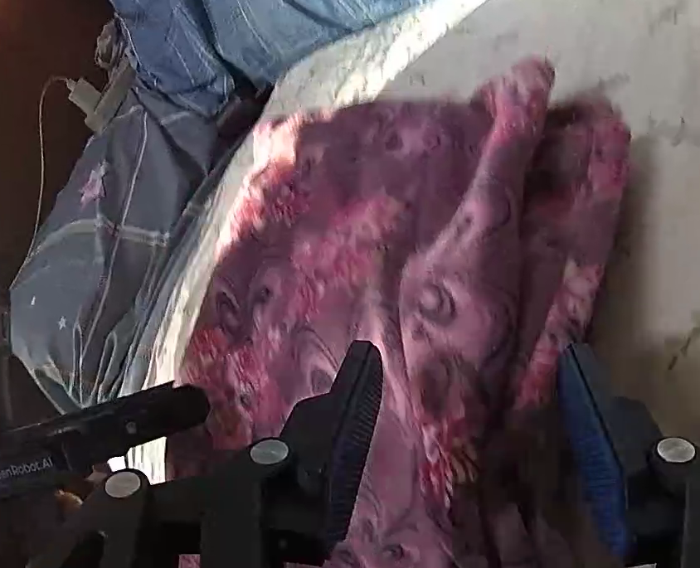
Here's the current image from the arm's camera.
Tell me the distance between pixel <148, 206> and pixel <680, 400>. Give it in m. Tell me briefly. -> Roughly 0.614 m in a straight line.
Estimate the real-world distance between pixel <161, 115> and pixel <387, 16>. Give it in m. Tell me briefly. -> Just about 0.383 m.
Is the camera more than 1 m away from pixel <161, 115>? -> No.
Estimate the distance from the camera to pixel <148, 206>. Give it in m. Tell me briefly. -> Somewhere near 0.608 m.
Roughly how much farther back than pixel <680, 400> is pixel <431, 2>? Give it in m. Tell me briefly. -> Around 0.265 m deeper.
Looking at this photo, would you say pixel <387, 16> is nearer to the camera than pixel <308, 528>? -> No.
